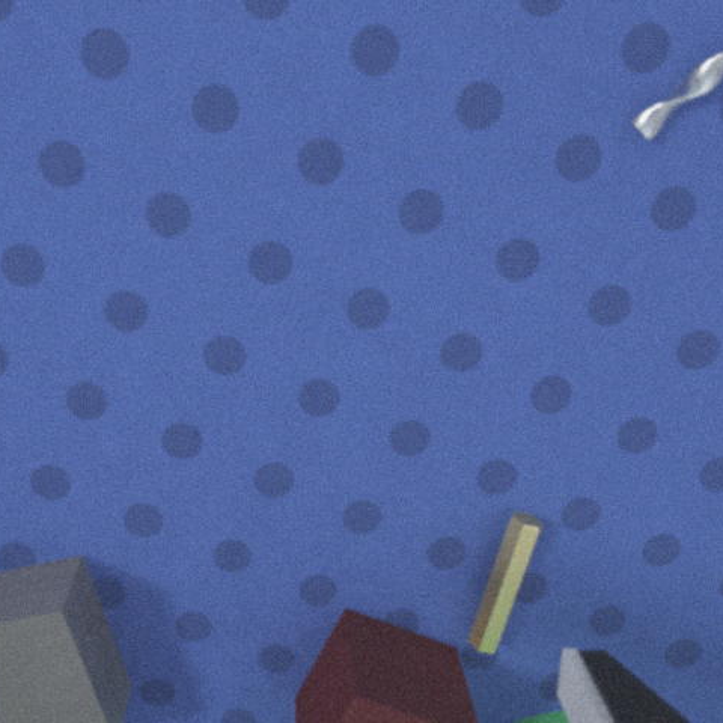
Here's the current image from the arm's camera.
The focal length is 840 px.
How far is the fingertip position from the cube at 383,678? 4.3 inches
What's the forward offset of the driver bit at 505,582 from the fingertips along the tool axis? 3.8 inches
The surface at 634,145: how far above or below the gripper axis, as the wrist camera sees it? Up: 2.8 inches
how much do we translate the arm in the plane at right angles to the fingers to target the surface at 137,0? Left: 1.2 inches, then up: 4.1 inches
